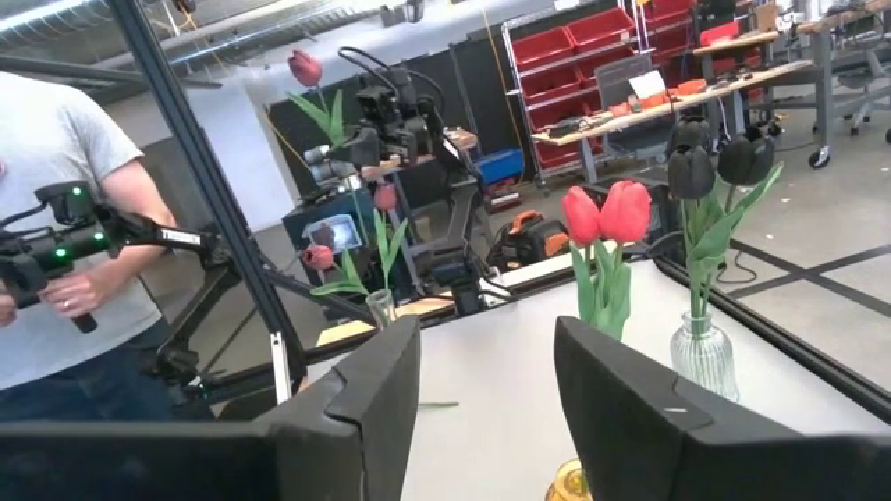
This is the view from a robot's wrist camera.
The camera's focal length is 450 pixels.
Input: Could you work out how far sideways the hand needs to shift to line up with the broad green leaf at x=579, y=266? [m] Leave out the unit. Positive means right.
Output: 0.095
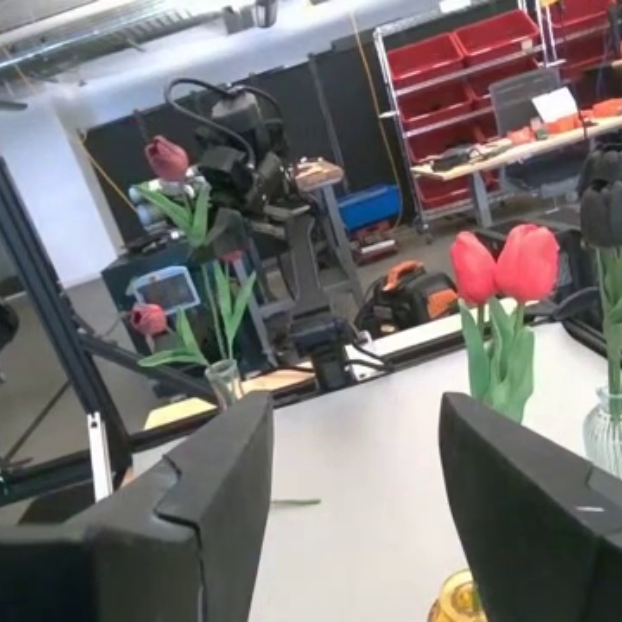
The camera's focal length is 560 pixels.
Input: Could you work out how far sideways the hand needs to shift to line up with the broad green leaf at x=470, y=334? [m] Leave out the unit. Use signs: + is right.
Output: 0.095
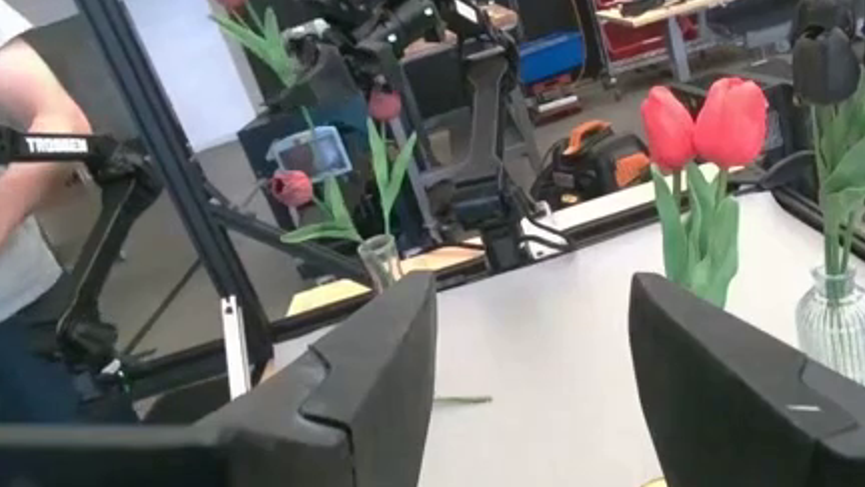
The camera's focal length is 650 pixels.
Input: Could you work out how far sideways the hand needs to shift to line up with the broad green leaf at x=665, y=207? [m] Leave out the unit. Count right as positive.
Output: 0.095
